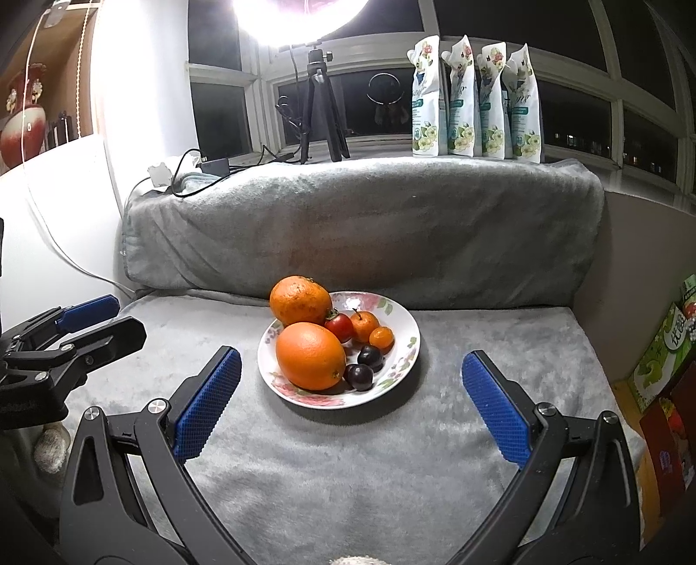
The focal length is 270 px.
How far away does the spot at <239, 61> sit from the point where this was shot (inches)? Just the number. 31.6
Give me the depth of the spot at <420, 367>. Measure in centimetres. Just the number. 27.3
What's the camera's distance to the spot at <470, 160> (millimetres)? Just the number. 284
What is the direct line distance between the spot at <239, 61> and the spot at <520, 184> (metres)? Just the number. 1.184
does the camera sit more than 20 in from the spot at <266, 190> Nope
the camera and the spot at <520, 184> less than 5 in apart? Nope
